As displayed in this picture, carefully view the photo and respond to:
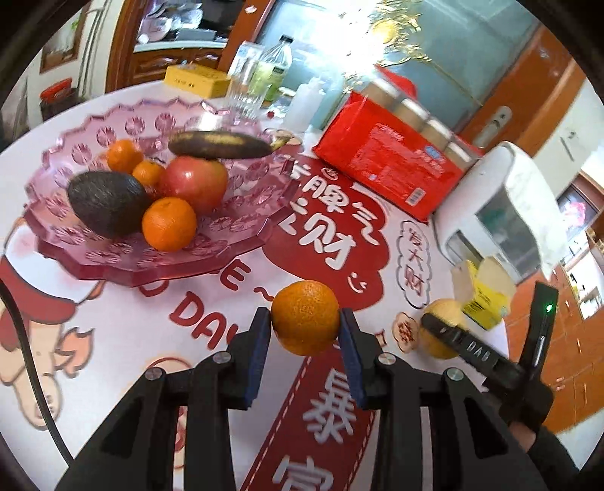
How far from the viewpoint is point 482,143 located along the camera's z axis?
0.393 m

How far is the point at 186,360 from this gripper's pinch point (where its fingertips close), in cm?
10.0

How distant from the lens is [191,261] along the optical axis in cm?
12.5

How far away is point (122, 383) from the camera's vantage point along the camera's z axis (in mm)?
113

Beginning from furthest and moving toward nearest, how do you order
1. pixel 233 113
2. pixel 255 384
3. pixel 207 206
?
pixel 233 113 → pixel 207 206 → pixel 255 384

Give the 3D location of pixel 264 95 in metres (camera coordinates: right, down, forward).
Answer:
(-0.074, -0.324, 0.383)

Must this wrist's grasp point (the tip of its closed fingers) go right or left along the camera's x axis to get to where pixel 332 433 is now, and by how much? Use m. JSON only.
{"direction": "right", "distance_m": 0.028}

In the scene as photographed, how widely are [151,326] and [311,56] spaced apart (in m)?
0.658

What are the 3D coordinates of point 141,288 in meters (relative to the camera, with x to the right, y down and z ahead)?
(-0.135, 0.027, 0.162)

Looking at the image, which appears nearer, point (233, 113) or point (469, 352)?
point (469, 352)

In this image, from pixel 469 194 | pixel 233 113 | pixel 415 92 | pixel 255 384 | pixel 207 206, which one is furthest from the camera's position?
pixel 469 194

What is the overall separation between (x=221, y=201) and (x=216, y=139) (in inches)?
2.78

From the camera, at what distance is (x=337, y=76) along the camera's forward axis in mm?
466

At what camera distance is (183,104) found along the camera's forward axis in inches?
9.24

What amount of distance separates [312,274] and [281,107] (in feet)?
1.411

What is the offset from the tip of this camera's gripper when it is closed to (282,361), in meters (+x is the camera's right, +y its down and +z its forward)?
(-0.015, 0.054, 0.052)

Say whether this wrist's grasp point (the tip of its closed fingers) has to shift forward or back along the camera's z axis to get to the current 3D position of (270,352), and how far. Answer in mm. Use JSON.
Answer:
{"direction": "forward", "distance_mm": 53}

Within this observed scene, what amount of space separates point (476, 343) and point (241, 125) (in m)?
0.341

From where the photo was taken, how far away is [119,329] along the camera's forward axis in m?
0.135

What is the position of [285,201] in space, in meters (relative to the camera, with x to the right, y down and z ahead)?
(-0.013, -0.047, 0.193)

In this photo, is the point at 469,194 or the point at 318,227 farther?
the point at 469,194

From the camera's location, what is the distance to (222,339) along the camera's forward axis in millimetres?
172

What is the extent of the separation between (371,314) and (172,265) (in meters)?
0.216

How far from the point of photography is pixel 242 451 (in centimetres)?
12.4

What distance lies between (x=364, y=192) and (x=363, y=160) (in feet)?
0.207

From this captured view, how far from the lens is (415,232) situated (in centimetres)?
42.8
